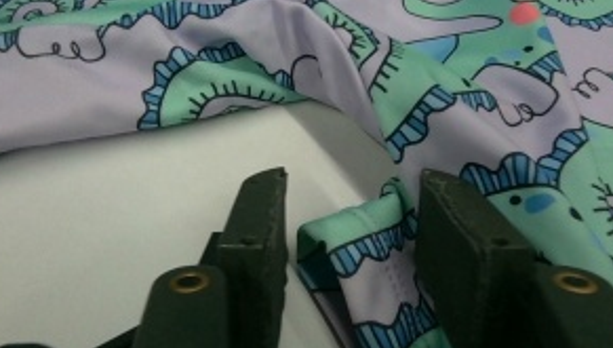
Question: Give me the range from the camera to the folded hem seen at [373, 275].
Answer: 8.8 cm

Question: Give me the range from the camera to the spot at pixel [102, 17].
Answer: 11.5 cm

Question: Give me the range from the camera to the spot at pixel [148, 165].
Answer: 12.4 cm

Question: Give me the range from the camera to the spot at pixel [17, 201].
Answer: 11.6 cm

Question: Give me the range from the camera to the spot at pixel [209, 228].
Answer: 11.6 cm

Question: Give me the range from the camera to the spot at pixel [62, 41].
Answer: 11.8 cm

